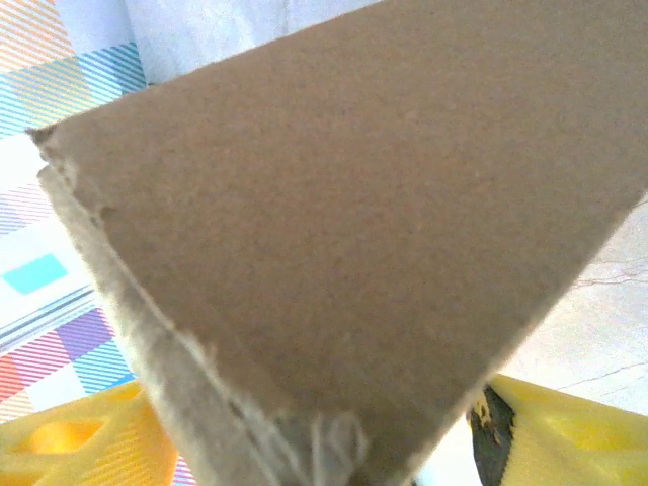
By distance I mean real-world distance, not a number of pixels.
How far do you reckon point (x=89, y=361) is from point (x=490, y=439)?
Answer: 36.3 in
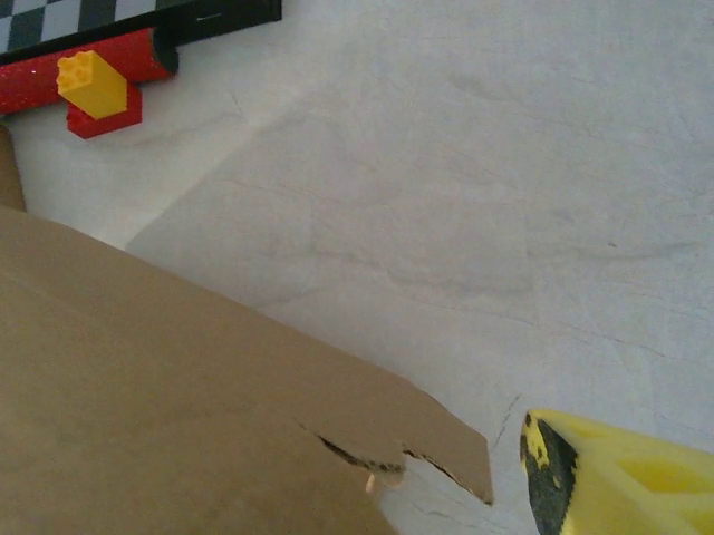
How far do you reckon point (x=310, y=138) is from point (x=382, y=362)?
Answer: 7.1 in
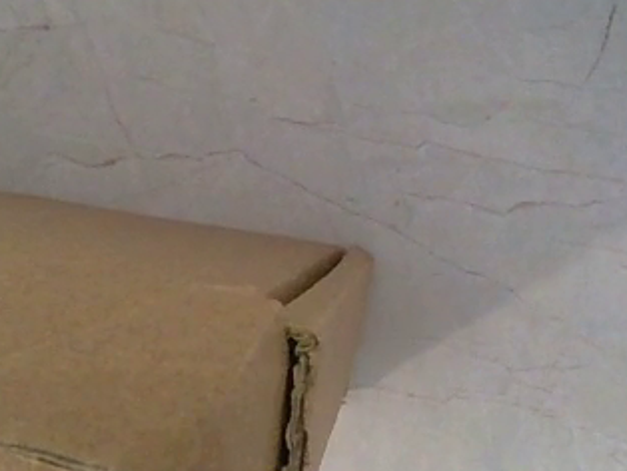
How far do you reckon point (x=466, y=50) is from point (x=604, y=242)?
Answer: 2.9 in
